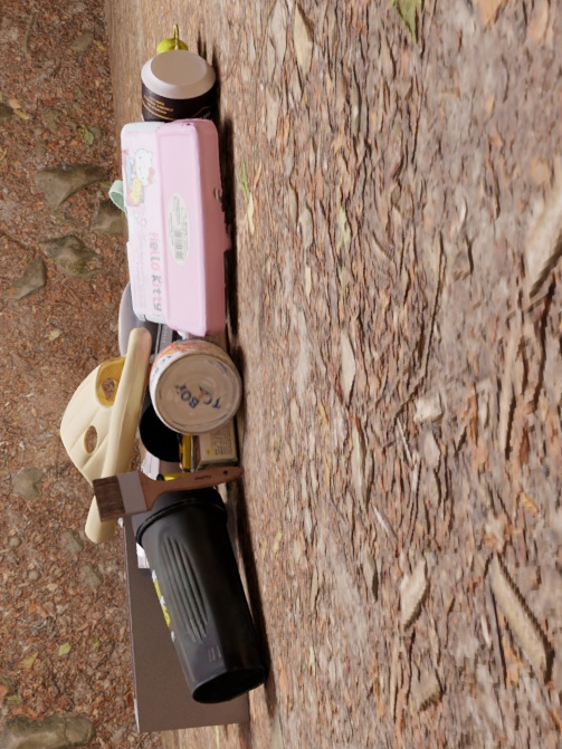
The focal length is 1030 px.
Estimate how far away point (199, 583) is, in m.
0.928
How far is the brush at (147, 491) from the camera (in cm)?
97.4
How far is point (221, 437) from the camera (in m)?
1.062
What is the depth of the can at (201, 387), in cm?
96.1
